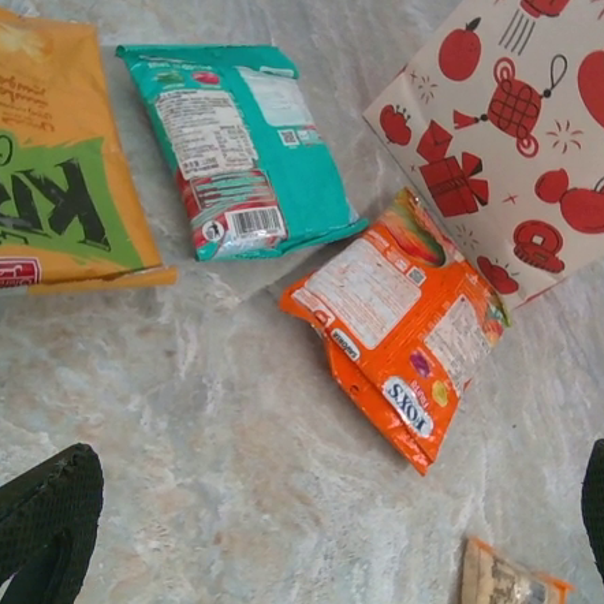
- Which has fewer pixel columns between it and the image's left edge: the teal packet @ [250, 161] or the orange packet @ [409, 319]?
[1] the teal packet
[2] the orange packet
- [1]
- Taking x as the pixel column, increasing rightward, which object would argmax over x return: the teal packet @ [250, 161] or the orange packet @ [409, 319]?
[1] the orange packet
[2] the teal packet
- [1]
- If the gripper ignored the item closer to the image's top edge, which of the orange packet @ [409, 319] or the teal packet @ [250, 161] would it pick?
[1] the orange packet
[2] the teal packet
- [1]
